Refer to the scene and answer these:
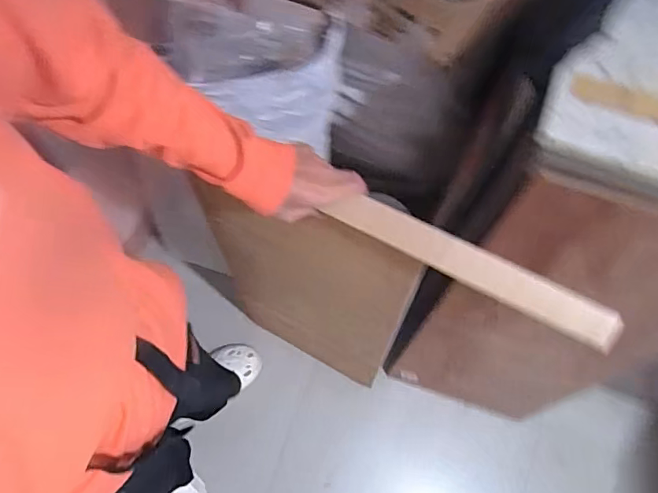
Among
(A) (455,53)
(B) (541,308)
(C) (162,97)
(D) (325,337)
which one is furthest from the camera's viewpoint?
(D) (325,337)

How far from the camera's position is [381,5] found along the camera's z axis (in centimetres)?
70.1

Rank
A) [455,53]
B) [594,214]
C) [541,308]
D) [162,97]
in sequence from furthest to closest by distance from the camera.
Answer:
1. [455,53]
2. [594,214]
3. [541,308]
4. [162,97]

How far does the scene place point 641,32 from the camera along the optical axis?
2.082ft

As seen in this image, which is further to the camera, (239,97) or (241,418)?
(241,418)

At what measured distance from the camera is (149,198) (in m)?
1.104

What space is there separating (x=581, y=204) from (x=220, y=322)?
98.7 centimetres

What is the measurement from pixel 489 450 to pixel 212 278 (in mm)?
868

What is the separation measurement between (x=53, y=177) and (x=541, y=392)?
42.91 inches

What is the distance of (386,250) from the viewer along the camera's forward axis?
0.573m

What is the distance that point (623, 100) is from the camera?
600mm

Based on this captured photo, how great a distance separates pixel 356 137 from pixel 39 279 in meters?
0.908

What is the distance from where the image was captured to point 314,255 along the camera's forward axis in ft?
2.395

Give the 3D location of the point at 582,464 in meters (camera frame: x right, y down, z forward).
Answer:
(0.629, 0.544, 1.269)

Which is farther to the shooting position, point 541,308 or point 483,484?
point 483,484

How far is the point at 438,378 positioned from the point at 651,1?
2.851 feet

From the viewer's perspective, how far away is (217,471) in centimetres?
129.3

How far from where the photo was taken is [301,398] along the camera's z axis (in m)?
1.402

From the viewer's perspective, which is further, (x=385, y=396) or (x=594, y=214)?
(x=385, y=396)

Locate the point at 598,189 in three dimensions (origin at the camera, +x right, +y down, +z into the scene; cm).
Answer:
(31.8, -6.7, 62.3)

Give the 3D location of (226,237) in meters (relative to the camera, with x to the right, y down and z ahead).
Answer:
(-0.176, -0.016, 0.863)

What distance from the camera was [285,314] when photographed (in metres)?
1.062

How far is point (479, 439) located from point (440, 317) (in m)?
0.513
